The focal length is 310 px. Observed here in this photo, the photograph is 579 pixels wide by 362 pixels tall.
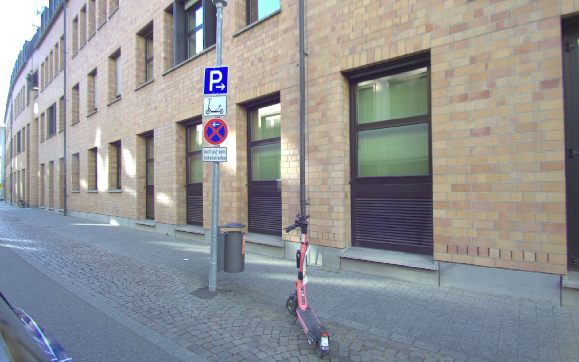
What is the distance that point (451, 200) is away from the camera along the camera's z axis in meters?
4.47

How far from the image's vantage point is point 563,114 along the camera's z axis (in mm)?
3792

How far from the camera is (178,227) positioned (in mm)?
9317

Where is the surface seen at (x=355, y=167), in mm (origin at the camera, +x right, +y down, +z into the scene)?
(1230, -247, 5698)

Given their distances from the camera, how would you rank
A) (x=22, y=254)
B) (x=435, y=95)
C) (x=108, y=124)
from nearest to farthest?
(x=435, y=95) < (x=22, y=254) < (x=108, y=124)

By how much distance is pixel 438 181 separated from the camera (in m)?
4.92

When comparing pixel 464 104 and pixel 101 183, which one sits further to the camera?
pixel 101 183

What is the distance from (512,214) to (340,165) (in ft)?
8.42

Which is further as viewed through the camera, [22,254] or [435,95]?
[22,254]

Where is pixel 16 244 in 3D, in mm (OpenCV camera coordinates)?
(-7904, 1784, 8719)

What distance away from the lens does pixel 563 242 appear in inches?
148

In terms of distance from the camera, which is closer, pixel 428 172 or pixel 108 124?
pixel 428 172

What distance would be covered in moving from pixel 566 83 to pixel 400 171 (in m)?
2.37

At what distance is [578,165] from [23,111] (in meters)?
37.4

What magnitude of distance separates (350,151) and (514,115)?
246 cm

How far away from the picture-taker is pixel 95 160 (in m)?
15.6

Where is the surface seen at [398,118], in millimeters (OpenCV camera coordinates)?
(1874, -1043, 5279)

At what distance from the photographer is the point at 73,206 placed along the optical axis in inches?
675

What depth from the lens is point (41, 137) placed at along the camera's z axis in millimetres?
23479

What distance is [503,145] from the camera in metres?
4.13

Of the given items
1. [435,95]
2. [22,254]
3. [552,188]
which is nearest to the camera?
[552,188]

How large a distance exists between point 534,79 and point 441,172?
5.10 ft

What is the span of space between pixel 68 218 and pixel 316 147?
17.5 meters
